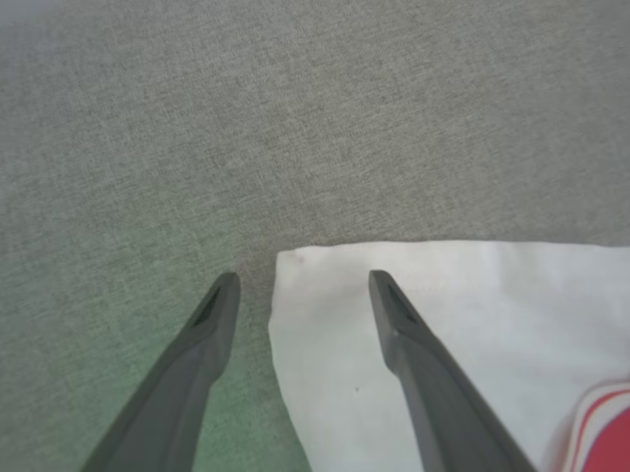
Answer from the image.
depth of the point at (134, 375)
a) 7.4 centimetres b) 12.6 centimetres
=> b
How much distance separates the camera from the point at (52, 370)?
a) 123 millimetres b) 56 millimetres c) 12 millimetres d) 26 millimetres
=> a
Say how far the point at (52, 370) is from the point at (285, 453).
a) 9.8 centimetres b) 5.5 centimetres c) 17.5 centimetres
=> a
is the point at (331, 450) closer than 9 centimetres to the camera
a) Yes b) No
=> b
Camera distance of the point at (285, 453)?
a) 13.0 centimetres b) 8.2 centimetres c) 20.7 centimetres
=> a
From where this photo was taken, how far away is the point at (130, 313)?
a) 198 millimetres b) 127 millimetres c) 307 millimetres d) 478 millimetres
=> b
